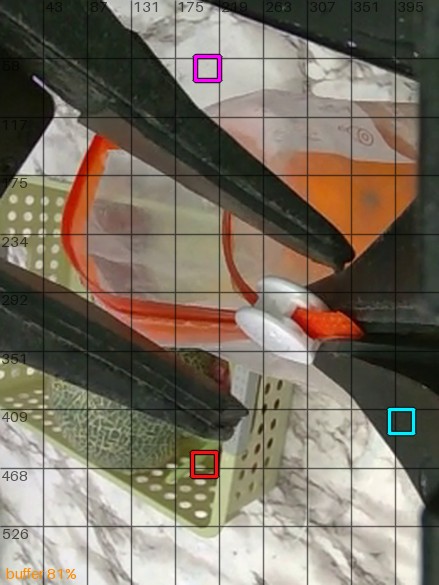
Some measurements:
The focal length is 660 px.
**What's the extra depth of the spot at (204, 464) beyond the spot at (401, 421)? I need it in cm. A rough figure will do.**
42

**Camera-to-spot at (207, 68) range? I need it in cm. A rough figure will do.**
51

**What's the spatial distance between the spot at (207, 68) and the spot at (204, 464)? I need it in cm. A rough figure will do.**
31

